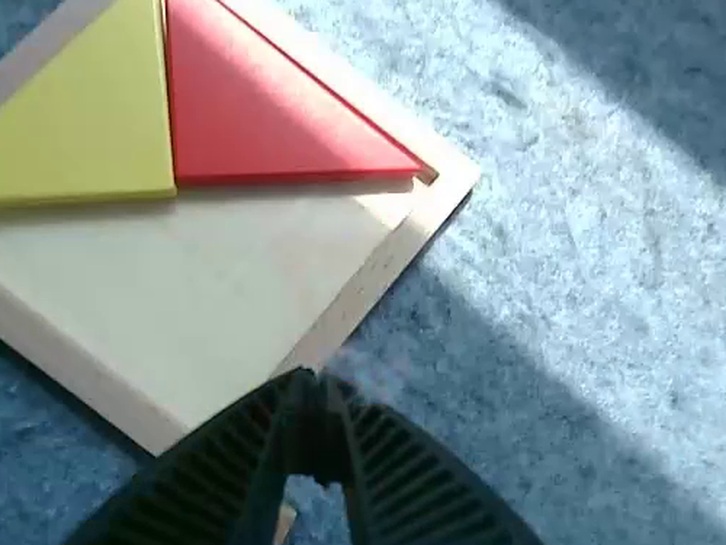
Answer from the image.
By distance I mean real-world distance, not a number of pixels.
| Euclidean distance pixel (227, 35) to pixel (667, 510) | 7.4 in |
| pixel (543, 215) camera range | 8.0 in |
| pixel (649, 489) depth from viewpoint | 7.7 in |
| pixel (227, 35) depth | 7.3 in |
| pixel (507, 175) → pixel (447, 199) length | 1.1 in |
